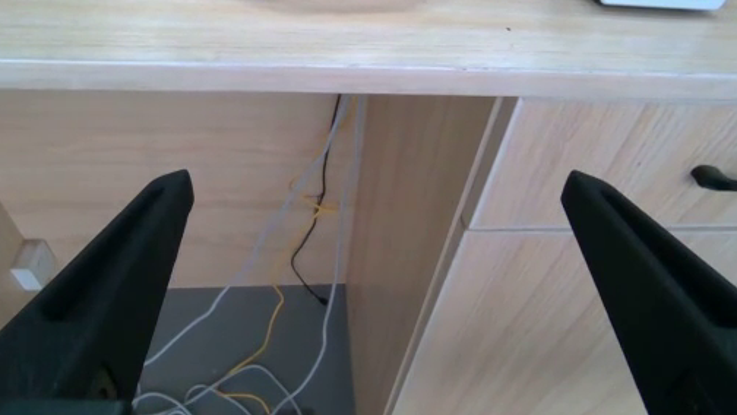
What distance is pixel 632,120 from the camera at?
0.341m from the camera.

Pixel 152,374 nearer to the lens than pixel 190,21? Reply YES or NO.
NO

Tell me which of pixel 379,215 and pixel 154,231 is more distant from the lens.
Pixel 379,215 is farther.

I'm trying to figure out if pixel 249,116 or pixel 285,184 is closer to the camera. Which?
It looks like pixel 249,116 is nearer.

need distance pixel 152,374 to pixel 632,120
It's about 1.086m.

